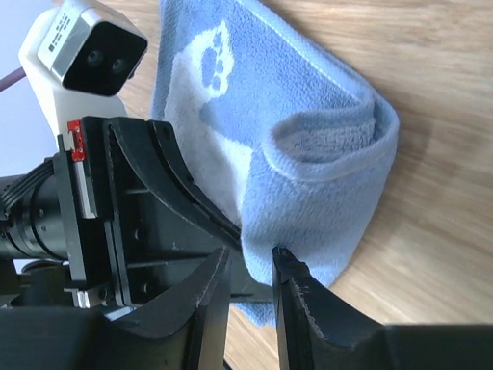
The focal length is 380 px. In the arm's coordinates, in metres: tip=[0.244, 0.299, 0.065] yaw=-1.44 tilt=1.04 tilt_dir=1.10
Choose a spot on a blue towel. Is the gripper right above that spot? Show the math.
Blue towel: pixel (287, 137)
Where the gripper would land: (342, 229)
Offset right in the image ~ 0.011 m (measured parallel to the ground, though from here the point appears left of the landing spot)
Offset up in the image ~ 0.048 m
Image right, in the arm's axes = (cos(yaw), sin(yaw)) = (cos(-1.44), sin(-1.44)) = (0.130, -0.991)
Image up, in the arm's axes = (-sin(yaw), cos(yaw)) = (0.991, 0.130)
Move = offset right * image right + offset up * image up = 0.011 * (0.130, -0.991) + 0.048 * (0.991, 0.130) = (0.049, -0.005) m
Target = tip + move = (0.244, 0.299) + (0.049, -0.005) = (0.293, 0.294) m
Length of the move = sqrt(0.049**2 + (-0.005)**2) = 0.049 m
Lined up (within 0.02 m)? 0.049 >= 0.02, so no
